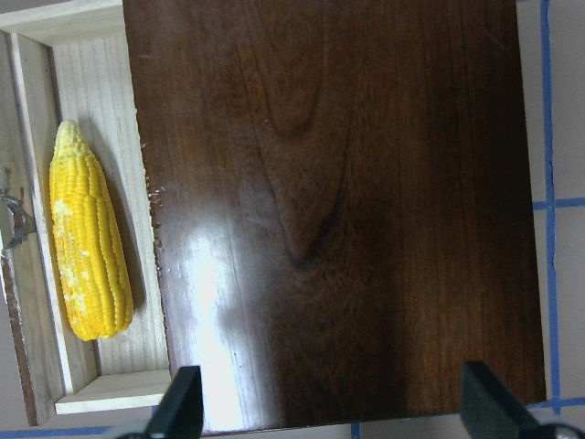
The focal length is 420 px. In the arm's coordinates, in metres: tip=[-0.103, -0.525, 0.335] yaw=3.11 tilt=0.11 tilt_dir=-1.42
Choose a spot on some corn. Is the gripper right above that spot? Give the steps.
Corn: at (88, 246)
Where the gripper would land: (318, 301)
Gap right in the image ≈ -0.207 m
Gap up in the image ≈ 0.037 m
Image right, in the arm's axes = (cos(yaw), sin(yaw)) = (cos(3.11), sin(3.11)) = (-1.000, 0.032)
Image up, in the arm's axes = (-sin(yaw), cos(yaw)) = (-0.032, -1.000)
Move = gap right * image right + gap up * image up = -0.207 * (-1.000, 0.032) + 0.037 * (-0.032, -1.000) = (0.206, -0.044) m
Target = tip + move = (-0.103, -0.525) + (0.206, -0.044) = (0.103, -0.569) m
Distance to move = sqrt(0.206^2 + (-0.044)^2) = 0.211 m
Lined up (within 0.02 m)? 0.211 >= 0.02, so no
